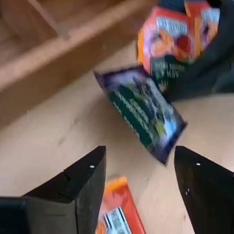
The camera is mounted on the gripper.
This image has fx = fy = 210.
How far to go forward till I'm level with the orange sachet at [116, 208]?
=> 7mm
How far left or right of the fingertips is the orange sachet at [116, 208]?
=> 9mm left
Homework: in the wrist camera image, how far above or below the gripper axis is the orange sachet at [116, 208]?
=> 41mm down
